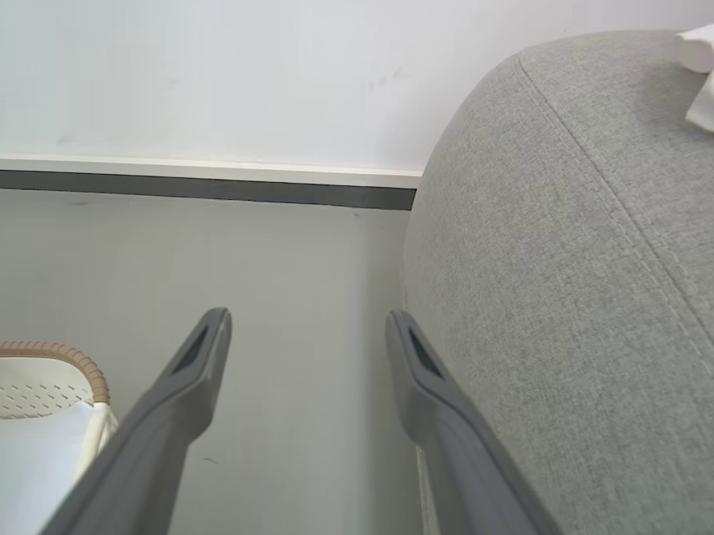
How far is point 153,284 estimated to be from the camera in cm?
52.0

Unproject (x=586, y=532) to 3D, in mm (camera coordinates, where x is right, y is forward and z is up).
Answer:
(71, 120, -82)

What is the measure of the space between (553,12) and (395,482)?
543mm

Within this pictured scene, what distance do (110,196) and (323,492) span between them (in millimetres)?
584

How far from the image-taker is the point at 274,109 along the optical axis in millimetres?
554

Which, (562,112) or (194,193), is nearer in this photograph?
(562,112)

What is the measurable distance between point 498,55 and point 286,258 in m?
0.373

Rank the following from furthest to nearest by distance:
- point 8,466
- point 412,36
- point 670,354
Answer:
point 412,36, point 8,466, point 670,354

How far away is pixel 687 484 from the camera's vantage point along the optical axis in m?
0.107

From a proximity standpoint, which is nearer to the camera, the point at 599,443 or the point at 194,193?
the point at 599,443

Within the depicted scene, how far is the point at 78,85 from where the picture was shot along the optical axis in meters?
0.521

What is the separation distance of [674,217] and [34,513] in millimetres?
454

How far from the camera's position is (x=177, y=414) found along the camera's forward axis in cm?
7.6

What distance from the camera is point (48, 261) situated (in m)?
0.527

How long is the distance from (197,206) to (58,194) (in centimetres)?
24.8

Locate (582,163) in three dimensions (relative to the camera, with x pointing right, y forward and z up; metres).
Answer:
(0.102, 0.191, 0.047)

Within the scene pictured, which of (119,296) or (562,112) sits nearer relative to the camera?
(562,112)

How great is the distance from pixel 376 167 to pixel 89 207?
18.63 inches

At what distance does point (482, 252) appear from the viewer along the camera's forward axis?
0.222 metres

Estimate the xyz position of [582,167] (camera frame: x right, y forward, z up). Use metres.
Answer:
(0.101, 0.190, 0.045)

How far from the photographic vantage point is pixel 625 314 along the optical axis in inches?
5.61

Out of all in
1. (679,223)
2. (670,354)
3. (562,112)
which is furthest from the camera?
(562,112)

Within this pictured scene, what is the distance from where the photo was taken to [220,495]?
1.152 ft
